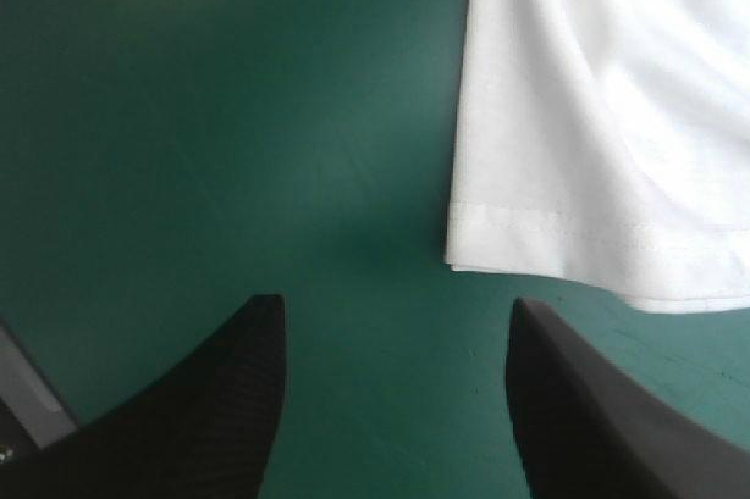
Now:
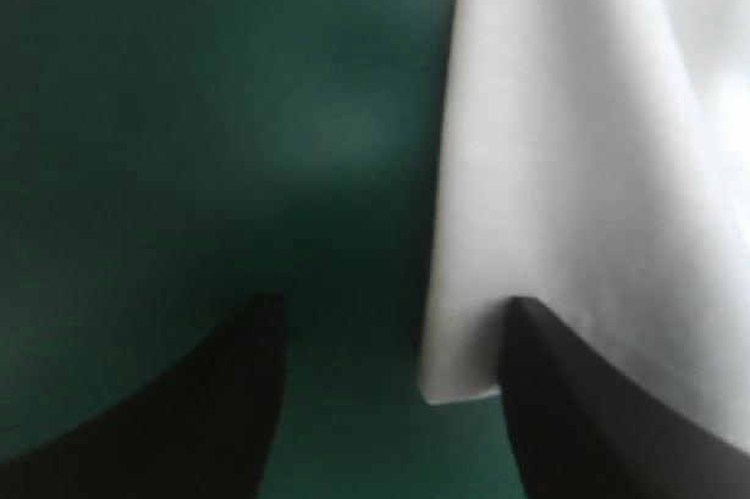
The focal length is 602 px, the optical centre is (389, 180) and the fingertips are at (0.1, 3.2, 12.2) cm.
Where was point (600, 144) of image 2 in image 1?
[548, 108]
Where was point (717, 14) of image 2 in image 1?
[604, 36]
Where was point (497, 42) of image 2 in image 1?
[488, 57]
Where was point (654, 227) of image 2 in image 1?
[579, 139]
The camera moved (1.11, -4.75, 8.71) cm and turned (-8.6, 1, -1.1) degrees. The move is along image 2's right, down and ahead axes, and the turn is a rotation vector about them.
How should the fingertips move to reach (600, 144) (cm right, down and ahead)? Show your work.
Match in image 1: (548, 108)
Lens distortion: small
Corrected for the turn = (548, 108) rotated by (8.6, -1, 1.1) degrees = (544, 18)
Shift in y = 18 - 144 = -126 px
Pixels from centre = 18 - 180 = -162 px
Depth = (focal length * move down - pixels from centre * move ahead) / shift = (602 * (-4.75) - (-162) * 8.71) / (-126) = (-2859.5 - (-1411.02)) / (-126) = -1448.48 / (-126) = 11.5 cm
Right of the camera = (x - centre x) * depth / focal length = (600 - 389) * 11.5 / 602 = 4.0 cm
Down from the camera = (y - centre y) * depth / focal length = (144 - 180) * 11.5 / 602 = -0.7 cm
From the fingertips = (right, down, depth) - fingertips = (4.0, -0.7, 11.5) - (0.1, 3.2, 12.2) = (3.9, -3.9, -0.7) cm
Would the fingertips close on that exact spot? no
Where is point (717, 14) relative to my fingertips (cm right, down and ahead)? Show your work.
Match in image 1: (604, 36)
Lens distortion: small
Corrected for the turn = (604, 36) rotated by (8.6, -1, 1.1) degrees = (606, -58)
Shift in x = 606 - 717 = -111 px
Pixels from centre = 606 - 389 = 217 px
Depth = (focal length * move right - pixels from centre * move ahead) / shift = (602 * 1.11 - 217 * 8.71) / (-111) = (668.22 - 1890.07) / (-111) = -1221.85 / (-111) = 11.0 cm
Right of the camera = (x - centre x) * depth / focal length = (717 - 389) * 11.0 / 602 = 6.0 cm
Down from the camera = (y - centre y) * depth / focal length = (14 - 180) * 11.0 / 602 = -3.0 cm
From the fingertips = (right, down, depth) - fingertips = (6.0, -3.0, 11.0) - (0.1, 3.2, 12.2) = (5.9, -6.2, -1.2) cm
Would the fingertips close on that exact spot? no
